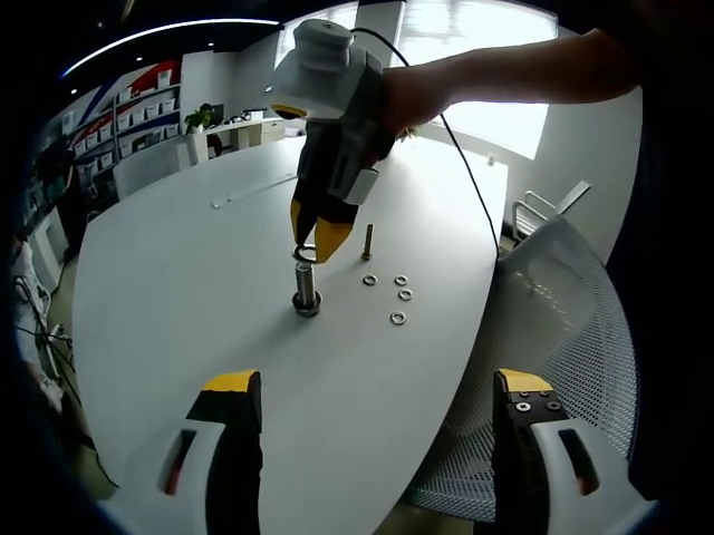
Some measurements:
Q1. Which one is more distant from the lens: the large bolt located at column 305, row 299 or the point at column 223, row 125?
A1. Farther: the point at column 223, row 125

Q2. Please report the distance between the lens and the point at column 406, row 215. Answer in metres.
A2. Approximately 0.522 m.

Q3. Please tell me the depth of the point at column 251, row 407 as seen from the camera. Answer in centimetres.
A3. Close to 7.4 cm.

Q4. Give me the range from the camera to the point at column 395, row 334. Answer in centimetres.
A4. Approximately 27.2 cm.

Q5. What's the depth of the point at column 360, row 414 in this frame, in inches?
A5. It's roughly 7.7 in from the lens.

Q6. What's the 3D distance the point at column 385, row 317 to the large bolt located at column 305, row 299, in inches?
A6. Close to 4.0 in.

